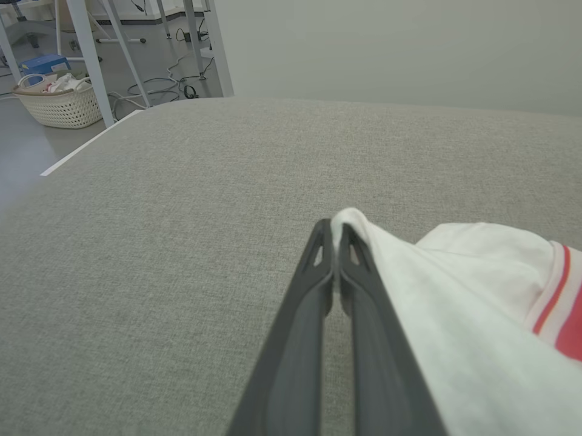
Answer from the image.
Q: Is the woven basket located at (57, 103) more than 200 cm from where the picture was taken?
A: no
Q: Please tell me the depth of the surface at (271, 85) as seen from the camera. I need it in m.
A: about 0.683 m
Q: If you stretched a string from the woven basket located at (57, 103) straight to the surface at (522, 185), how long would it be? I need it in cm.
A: about 148.6 cm
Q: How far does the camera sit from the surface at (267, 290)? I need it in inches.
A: about 7.5 in
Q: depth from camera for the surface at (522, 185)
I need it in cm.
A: about 22.7 cm
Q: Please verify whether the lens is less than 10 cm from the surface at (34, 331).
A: no
